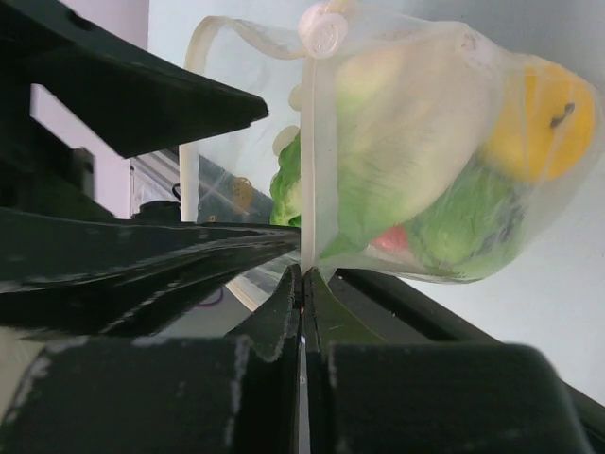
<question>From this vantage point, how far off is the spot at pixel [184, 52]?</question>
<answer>56.2 cm</answer>
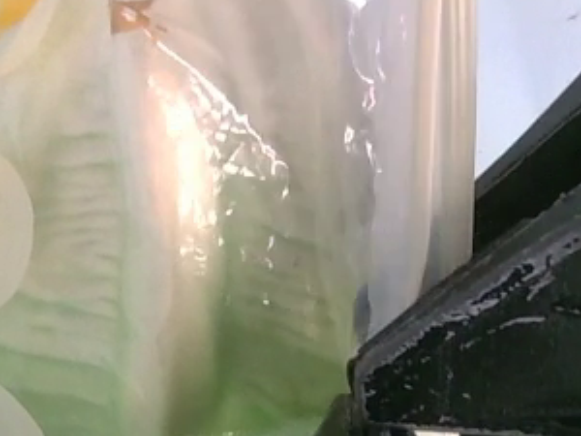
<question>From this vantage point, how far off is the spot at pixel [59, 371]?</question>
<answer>13.0 cm</answer>
